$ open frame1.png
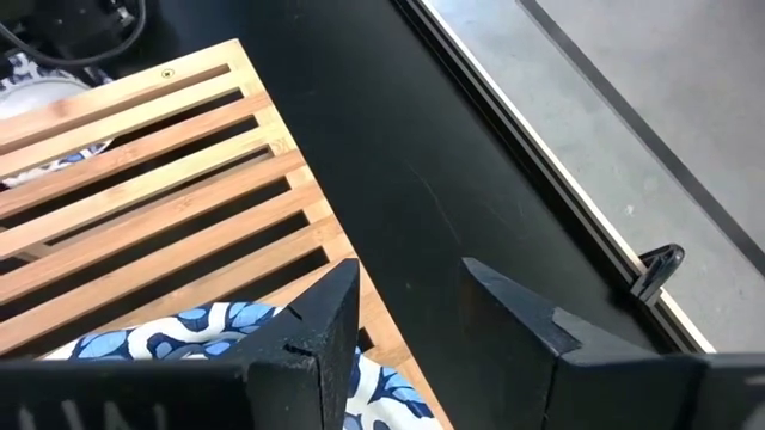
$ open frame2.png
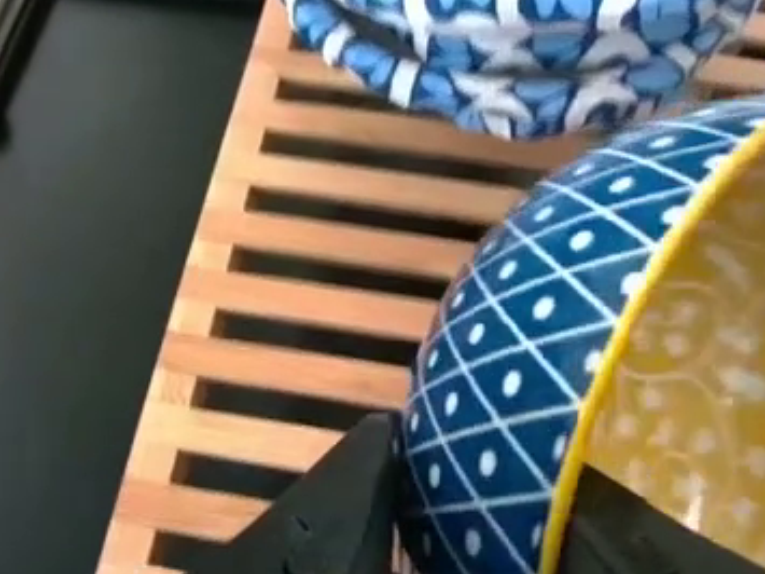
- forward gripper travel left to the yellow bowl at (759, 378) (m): 0.039
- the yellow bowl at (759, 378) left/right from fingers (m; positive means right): +0.072
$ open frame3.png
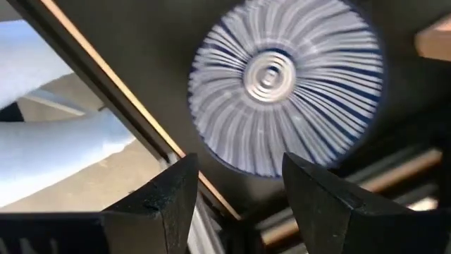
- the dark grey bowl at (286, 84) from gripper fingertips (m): 0.097
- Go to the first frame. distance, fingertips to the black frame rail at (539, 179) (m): 0.379
